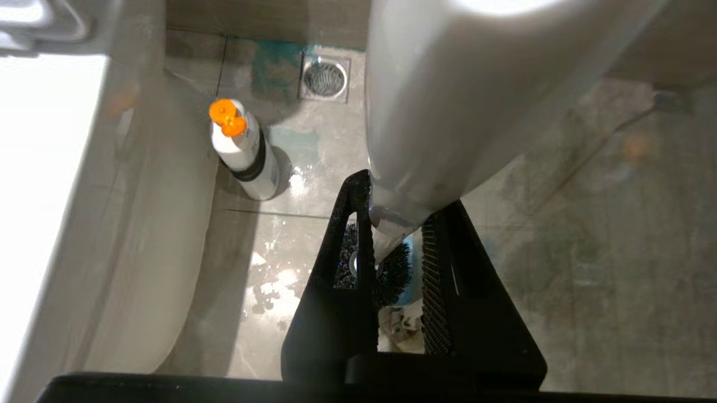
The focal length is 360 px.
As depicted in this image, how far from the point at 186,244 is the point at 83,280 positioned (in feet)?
1.01

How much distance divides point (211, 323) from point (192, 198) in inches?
8.46

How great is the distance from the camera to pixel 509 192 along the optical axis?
702 mm

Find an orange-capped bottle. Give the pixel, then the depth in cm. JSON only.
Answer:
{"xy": [244, 148], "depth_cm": 46.1}

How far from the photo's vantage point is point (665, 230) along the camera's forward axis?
28.58 inches

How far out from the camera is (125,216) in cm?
32.9

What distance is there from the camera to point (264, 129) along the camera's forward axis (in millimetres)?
698

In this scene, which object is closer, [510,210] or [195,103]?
[195,103]

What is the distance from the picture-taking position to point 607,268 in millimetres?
691

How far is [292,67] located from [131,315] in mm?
530

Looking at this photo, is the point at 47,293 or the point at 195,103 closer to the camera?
the point at 47,293

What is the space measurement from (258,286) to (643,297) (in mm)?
721

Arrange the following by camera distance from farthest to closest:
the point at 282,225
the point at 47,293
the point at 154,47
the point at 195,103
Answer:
the point at 282,225 → the point at 195,103 → the point at 154,47 → the point at 47,293

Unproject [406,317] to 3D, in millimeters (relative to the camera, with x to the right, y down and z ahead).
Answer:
(70, 174, 555)

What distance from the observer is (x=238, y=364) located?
0.60 m

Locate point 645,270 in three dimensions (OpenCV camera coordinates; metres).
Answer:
(0.553, 0.129, 0.699)

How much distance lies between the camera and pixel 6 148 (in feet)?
0.82

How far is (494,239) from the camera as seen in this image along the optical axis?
679 millimetres
